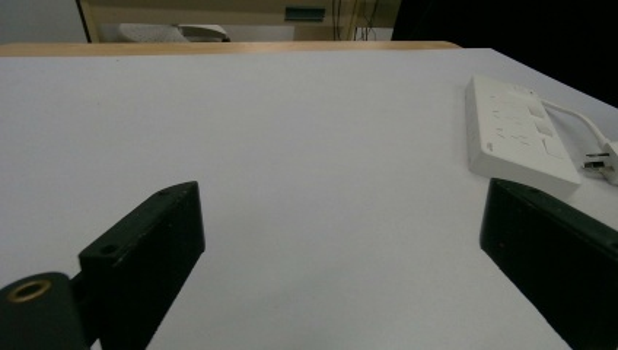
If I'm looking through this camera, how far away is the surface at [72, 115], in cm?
Roughly 26.1 centimetres from the viewpoint.
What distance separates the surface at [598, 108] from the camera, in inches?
18.9 inches or so.
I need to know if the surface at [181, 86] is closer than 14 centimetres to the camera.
No.
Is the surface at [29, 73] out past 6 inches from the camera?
Yes.
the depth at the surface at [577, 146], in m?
Estimated at 0.373 metres.
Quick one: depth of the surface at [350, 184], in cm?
It's 25.2 centimetres away.
